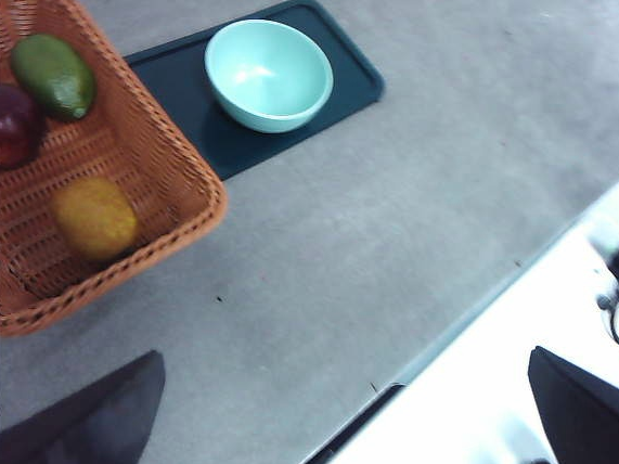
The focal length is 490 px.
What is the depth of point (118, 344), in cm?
39.4
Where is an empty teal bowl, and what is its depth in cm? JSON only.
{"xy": [269, 74], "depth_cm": 53.4}
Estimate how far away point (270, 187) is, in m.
0.494
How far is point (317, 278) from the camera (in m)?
0.467
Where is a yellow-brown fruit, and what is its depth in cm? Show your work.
Pixel: (95, 216)
Opposite edges: (73, 181), (118, 255)
Size in pixels = sqrt((118 - 73)^2 + (255 - 181)^2) = 87 px
Physical size: about 6.7 cm
Depth = focal length * physical size / size in pixels = 490 * 6.7 / 87 = 37.7 cm
